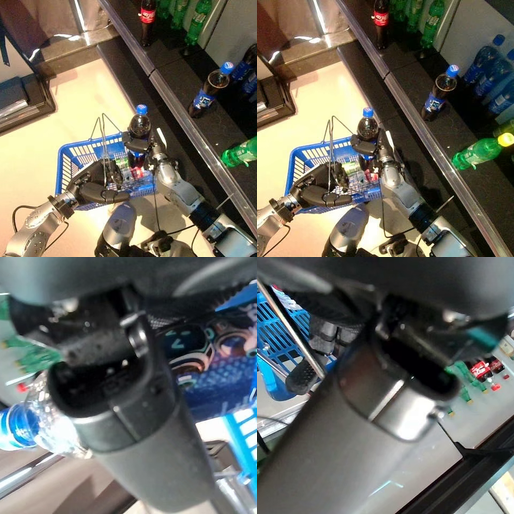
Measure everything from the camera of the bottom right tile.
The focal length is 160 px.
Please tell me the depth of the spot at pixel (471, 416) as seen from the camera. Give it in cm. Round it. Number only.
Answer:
79
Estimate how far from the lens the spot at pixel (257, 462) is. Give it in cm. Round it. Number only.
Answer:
52
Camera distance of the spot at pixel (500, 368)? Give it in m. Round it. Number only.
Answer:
0.92
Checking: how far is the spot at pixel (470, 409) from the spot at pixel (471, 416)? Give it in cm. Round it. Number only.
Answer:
4
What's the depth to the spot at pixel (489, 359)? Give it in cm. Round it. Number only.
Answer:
94
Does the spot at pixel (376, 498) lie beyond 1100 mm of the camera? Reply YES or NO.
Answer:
NO
